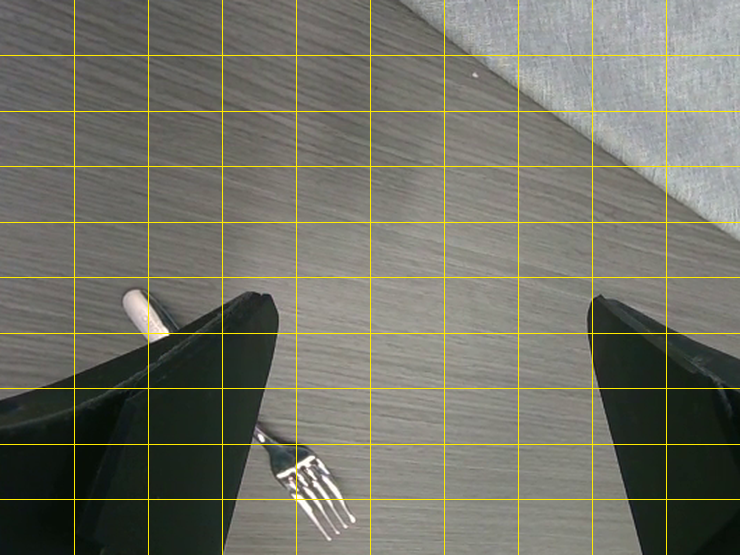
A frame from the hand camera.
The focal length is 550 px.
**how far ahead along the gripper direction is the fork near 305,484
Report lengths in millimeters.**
6

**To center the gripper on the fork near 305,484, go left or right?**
left

